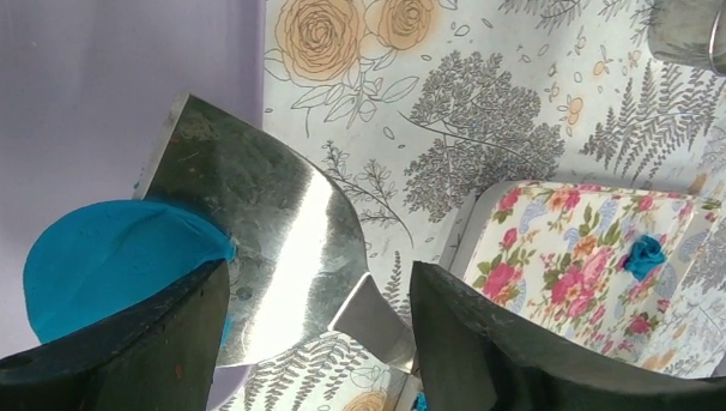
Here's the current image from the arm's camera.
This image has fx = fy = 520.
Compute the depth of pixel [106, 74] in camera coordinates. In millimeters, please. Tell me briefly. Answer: The depth of pixel [106, 74] is 160 mm.
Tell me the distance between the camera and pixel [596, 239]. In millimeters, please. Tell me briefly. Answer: Pixel [596, 239] sits 386 mm from the camera.
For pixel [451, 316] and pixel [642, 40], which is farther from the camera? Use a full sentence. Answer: Of pixel [451, 316] and pixel [642, 40], the one sitting further away is pixel [642, 40].
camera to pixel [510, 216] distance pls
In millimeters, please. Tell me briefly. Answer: The depth at pixel [510, 216] is 317 mm.
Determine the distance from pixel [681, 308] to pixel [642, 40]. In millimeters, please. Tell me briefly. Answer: As the crow flies, pixel [681, 308] to pixel [642, 40] is 358 mm.
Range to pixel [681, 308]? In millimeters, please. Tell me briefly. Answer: The camera is separated from pixel [681, 308] by 563 mm.
